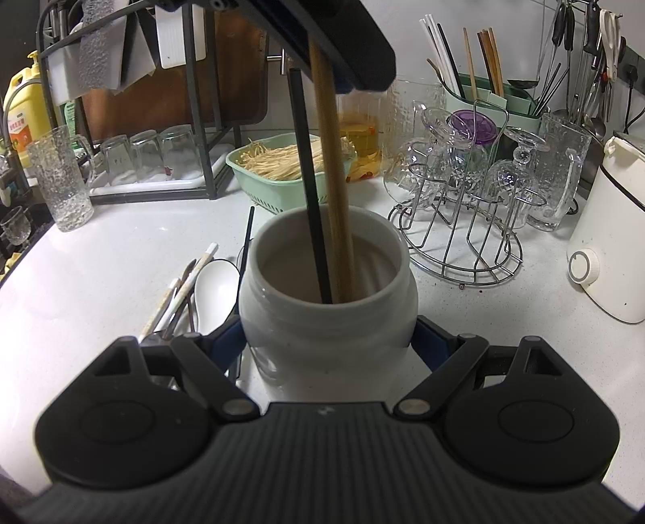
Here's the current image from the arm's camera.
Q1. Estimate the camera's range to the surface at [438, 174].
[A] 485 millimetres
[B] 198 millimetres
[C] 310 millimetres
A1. C

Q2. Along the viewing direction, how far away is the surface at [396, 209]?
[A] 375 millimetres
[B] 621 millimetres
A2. A

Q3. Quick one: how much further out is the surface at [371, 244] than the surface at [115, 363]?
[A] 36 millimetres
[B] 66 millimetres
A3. B

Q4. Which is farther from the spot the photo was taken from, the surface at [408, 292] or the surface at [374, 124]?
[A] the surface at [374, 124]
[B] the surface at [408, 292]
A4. A

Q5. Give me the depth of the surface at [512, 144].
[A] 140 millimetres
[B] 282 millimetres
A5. B

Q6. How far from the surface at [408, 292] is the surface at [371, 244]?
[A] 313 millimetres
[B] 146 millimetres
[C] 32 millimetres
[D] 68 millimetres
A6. C

